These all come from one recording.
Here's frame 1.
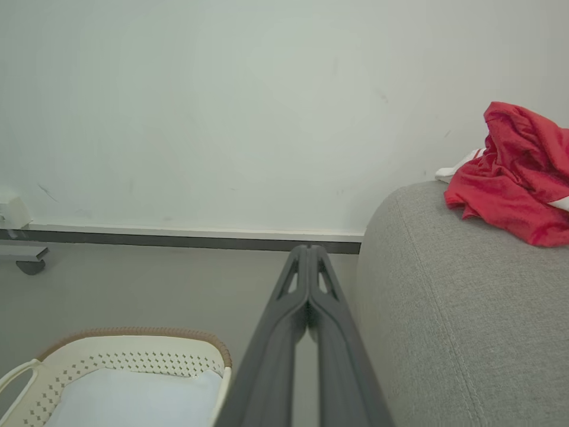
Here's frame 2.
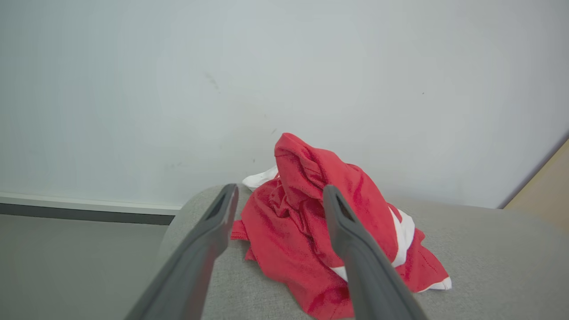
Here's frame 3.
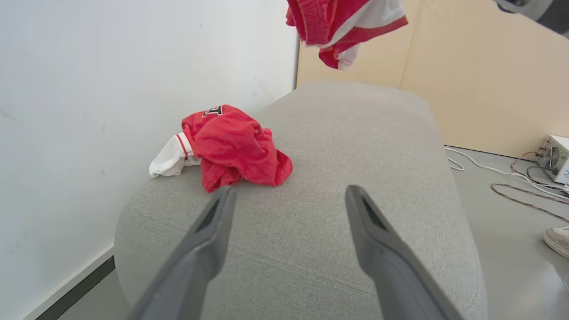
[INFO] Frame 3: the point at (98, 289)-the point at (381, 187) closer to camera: The point at (381, 187).
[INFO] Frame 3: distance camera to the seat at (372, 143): 57.7 centimeters.
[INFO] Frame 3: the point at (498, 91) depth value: 143.4 centimeters.
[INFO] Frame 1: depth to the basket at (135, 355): 48.4 centimeters.
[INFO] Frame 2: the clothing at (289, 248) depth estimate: 20.6 centimeters.
